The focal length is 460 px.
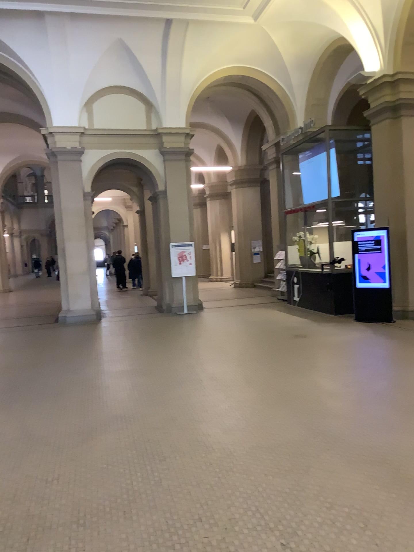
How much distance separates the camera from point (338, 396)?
15.0 ft

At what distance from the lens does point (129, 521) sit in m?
2.71

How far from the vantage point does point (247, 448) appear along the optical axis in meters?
3.58

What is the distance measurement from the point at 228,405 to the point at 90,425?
1339 millimetres

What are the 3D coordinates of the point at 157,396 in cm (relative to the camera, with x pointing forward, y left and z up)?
(493, 53, -137)

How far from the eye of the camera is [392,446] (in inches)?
137

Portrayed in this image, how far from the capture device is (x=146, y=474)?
3.26 metres

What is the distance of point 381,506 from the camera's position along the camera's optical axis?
2.70 meters

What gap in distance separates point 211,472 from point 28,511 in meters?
1.22

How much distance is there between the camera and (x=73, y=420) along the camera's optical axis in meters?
4.39

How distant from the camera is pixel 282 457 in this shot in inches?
134

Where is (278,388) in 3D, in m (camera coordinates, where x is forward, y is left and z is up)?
(4.94, -0.78, -1.28)

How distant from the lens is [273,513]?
270 cm

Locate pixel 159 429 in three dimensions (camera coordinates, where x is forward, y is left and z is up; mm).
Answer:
(4074, 415, -1419)
